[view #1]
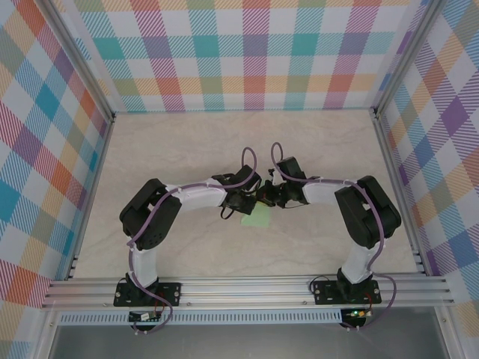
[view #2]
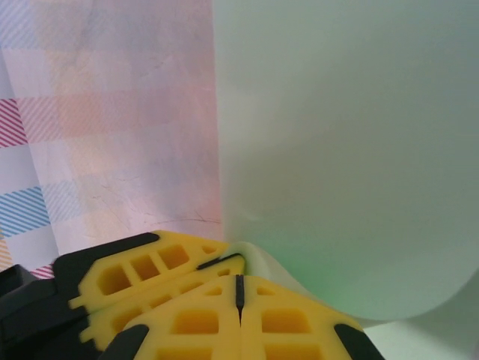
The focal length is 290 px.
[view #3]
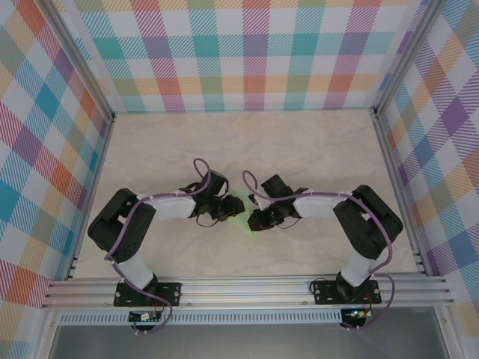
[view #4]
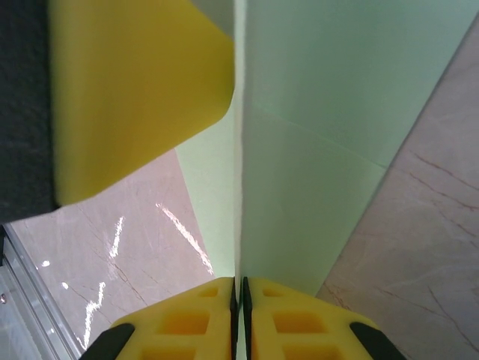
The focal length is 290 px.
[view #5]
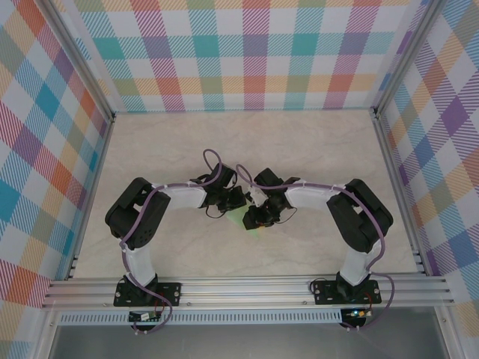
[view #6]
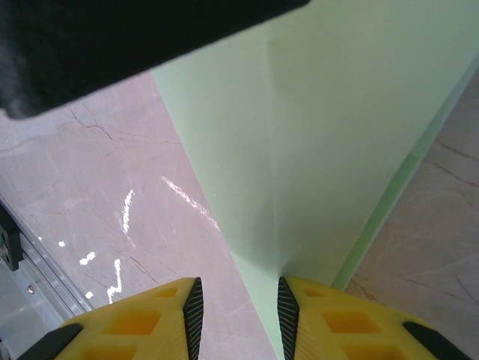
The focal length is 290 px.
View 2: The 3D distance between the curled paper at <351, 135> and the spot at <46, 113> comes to 389 mm.
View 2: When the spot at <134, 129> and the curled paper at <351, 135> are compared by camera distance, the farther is the spot at <134, 129>.
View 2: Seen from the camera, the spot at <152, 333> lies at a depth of 60 mm.
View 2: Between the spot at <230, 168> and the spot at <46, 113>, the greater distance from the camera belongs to the spot at <46, 113>.
